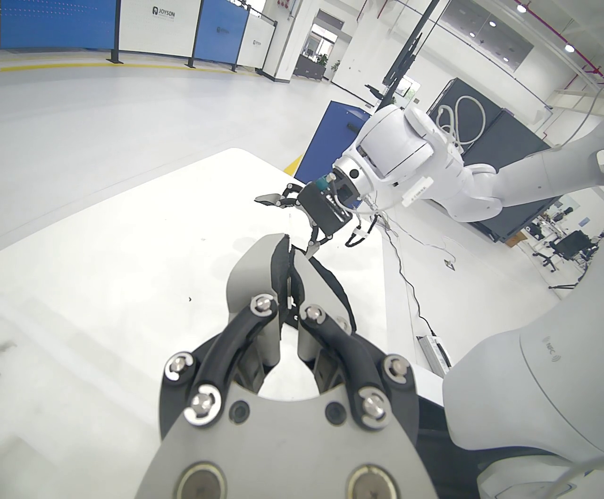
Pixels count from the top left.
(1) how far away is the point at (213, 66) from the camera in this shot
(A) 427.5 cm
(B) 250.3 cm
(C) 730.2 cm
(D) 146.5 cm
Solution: A
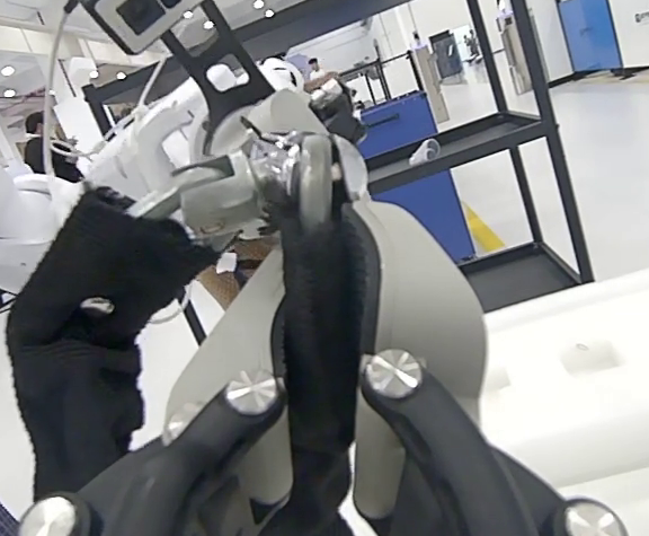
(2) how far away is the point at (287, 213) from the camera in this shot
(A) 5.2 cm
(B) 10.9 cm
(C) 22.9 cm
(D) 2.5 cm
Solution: B
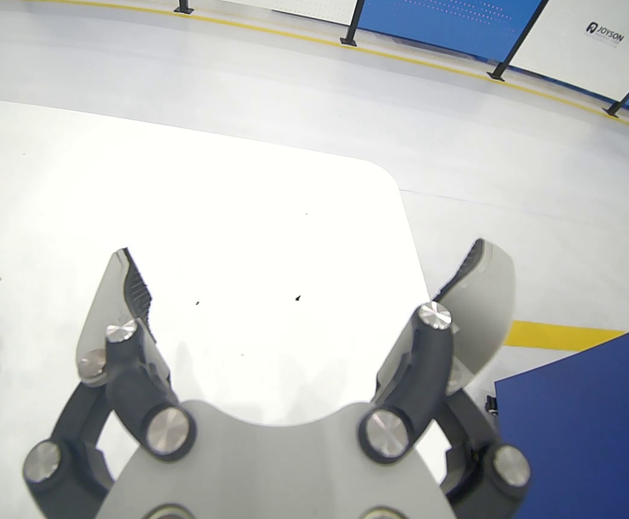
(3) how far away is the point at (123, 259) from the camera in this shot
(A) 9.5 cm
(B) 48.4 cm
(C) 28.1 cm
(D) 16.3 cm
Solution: A
